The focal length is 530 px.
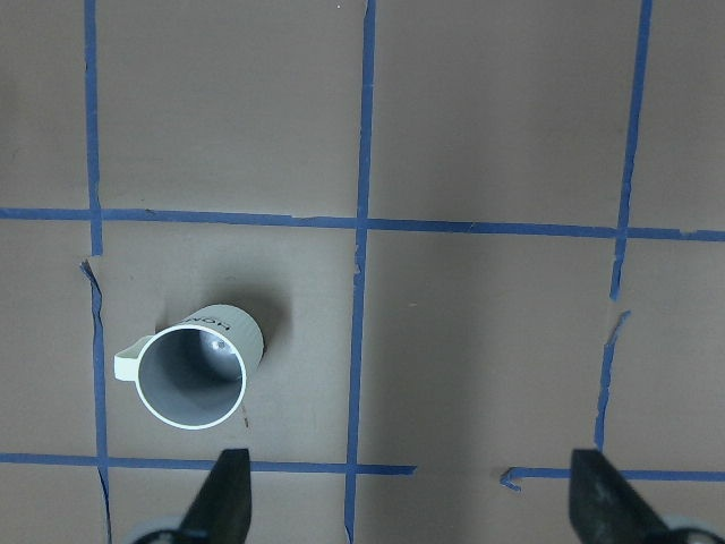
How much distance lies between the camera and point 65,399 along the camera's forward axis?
503 mm

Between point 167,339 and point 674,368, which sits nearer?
point 167,339

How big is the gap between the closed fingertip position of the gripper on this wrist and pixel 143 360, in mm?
308

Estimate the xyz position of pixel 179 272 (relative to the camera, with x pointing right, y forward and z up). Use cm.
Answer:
(-17.3, 48.8, 0.1)

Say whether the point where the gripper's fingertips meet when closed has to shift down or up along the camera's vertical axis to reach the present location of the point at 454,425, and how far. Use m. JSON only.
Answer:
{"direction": "down", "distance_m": 0.090}

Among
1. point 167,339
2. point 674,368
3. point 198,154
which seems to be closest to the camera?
point 167,339

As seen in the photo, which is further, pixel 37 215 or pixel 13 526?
pixel 13 526

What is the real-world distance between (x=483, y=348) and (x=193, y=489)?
31.6 centimetres

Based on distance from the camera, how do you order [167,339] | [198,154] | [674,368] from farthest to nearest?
[674,368]
[198,154]
[167,339]

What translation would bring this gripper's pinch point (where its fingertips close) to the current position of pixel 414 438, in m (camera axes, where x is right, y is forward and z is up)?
(0.035, 0.353, -0.103)

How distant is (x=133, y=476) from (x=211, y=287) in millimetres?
206

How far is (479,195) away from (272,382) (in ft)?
0.863

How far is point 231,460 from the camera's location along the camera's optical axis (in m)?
0.136

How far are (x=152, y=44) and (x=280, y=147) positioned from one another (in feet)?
0.463

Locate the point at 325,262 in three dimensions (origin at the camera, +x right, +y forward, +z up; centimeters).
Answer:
(-3.7, 48.9, 1.1)

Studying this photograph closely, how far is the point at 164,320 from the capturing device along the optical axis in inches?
19.48

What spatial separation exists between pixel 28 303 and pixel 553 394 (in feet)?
1.656

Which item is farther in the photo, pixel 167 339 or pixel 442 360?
pixel 442 360

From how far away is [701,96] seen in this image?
18.60 inches

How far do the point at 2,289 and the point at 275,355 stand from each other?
26.0 centimetres

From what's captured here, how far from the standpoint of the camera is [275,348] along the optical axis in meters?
0.500

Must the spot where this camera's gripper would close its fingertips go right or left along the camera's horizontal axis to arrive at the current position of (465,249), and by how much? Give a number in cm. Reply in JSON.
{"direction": "right", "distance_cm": 8.0}

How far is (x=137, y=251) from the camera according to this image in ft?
1.591

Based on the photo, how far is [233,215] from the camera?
18.94 inches

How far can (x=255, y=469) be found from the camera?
51.6 cm

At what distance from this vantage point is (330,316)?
49.6 centimetres

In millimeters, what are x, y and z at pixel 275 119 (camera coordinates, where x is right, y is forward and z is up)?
(-80, 470, 138)
